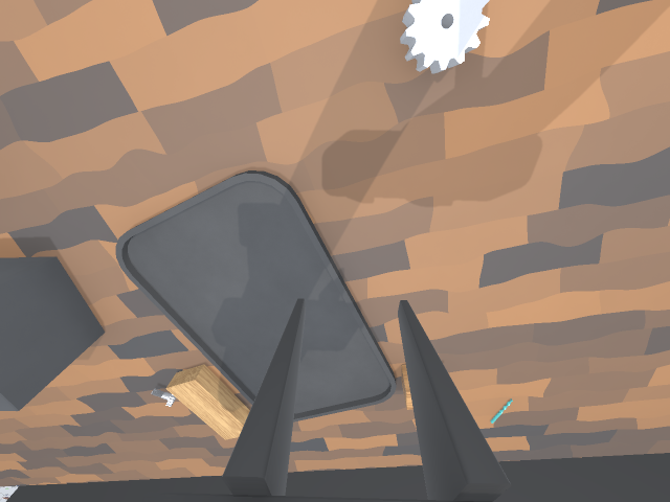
[request] How far apart, point to point, are the bolt at 164,395 and the tray at 250,291? Tell me briefly.
[reply] I get 8.7 in.
[request] How far away does the gear at 440,39 sit from the point where this was shot? Tell me briefly.
[reply] It's roughly 5.9 in from the lens.
[request] At what distance from the camera does the spot at 416,81 appear? Tell me briefly.
[reply] Depth: 7.0 in.
[request] Now find how far the gear at 440,39 is from the spot at 217,333. Tell me briefly.
[reply] ~12.7 in
[request] Given 9.4 in, is the spot at 317,96 nearer the camera than that? Yes or no?
[reply] Yes
